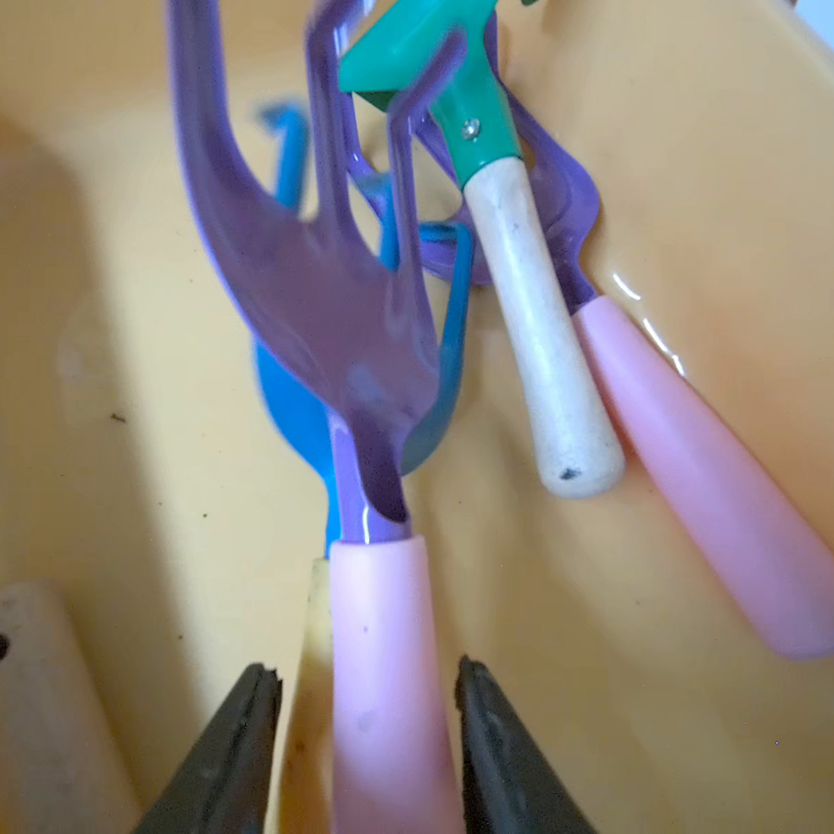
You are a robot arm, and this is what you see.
- the pink handle at (x=811, y=615) horizontal side vs hand: right
- the pink handle at (x=811, y=615) offset from fingertips along pointing direction: 2.4 centimeters
